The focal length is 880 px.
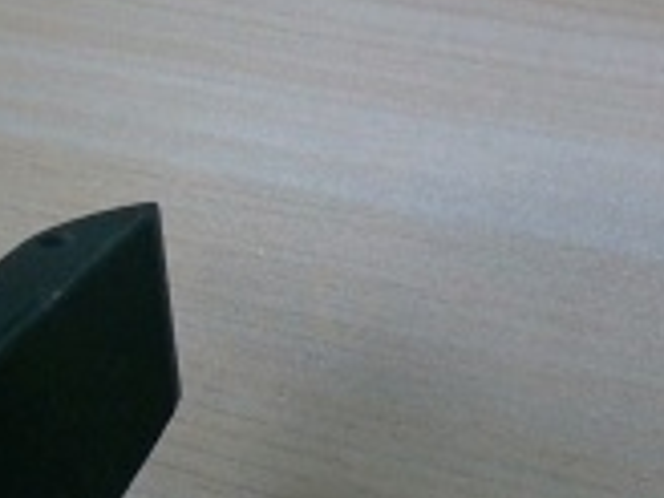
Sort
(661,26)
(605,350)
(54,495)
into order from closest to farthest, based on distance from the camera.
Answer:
(54,495) → (605,350) → (661,26)

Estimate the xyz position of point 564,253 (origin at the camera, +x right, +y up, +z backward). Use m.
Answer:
(0.040, -0.001, -0.148)

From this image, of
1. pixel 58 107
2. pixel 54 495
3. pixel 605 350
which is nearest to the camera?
pixel 54 495

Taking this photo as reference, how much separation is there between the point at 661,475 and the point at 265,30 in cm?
12.1

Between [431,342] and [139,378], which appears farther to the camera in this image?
[431,342]

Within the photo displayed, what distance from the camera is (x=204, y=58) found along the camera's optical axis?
0.193 meters

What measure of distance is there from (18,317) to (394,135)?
102 mm

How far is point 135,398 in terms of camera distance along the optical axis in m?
0.095

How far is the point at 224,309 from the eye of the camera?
166mm

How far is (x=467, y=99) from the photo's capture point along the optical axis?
0.549ft

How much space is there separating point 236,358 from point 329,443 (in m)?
0.024

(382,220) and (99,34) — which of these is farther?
(99,34)

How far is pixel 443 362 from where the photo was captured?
0.484 ft

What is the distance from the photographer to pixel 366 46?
0.181 metres

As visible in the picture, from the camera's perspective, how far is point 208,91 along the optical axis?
0.620 ft

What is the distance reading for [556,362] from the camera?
141 mm

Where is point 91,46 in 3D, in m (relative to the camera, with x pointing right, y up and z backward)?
(-0.052, 0.045, -0.205)

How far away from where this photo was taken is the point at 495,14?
17.4cm

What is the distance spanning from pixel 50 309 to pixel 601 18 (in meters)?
0.124

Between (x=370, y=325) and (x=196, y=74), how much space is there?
7.1cm

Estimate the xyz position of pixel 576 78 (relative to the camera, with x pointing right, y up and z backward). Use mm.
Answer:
(47, 32, -161)

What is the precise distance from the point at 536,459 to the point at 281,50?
10.0cm

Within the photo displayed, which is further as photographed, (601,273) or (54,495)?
(601,273)
